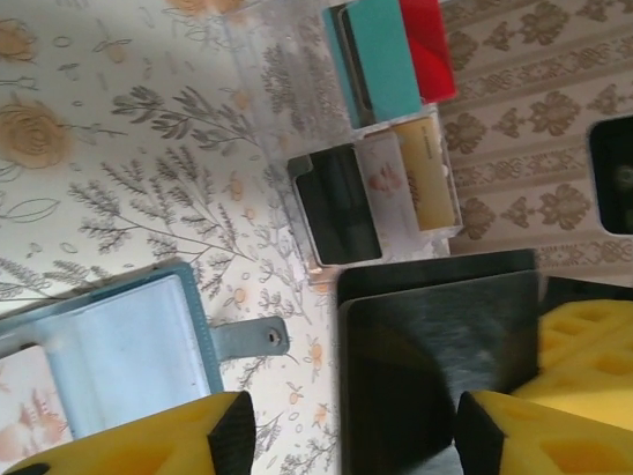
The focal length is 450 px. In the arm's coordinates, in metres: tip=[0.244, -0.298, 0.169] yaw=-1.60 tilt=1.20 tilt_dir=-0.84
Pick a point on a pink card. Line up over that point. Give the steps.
Pink card: pixel (23, 422)
Spot straight below the gripper: (358, 411)
Error right in the image ≈ 0.005 m (measured parallel to the ground, though from here the point appears left of the landing spot)
Error up in the image ≈ -0.011 m
Image right, in the arm's axes = (cos(yaw), sin(yaw)) = (cos(-1.60), sin(-1.60)) = (-0.029, -1.000)
Image up, in the arm's axes = (-sin(yaw), cos(yaw)) = (1.000, -0.029)
Move = error right * image right + error up * image up = 0.005 * (-0.029, -1.000) + (-0.011) * (1.000, -0.029) = (-0.011, -0.005) m
New position = tip + move = (0.244, -0.298) + (-0.011, -0.005) = (0.233, -0.303) m
Distance to move = sqrt((-0.011)^2 + (-0.005)^2) = 0.012 m
Lined up before the move (within 0.02 m)? 0.012 < 0.02, so yes
